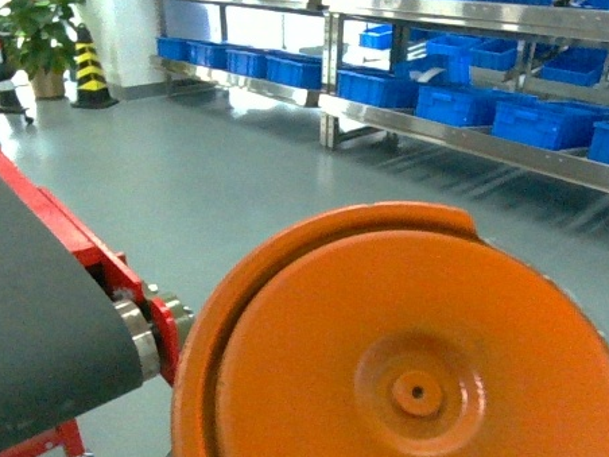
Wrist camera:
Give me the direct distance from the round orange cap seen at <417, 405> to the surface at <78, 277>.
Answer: 54 cm
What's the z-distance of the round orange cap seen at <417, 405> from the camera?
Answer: 7 cm
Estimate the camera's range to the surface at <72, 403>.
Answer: 46 cm
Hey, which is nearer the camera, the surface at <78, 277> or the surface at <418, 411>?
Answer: The surface at <418, 411>
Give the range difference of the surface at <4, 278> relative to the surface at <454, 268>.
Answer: 47 cm
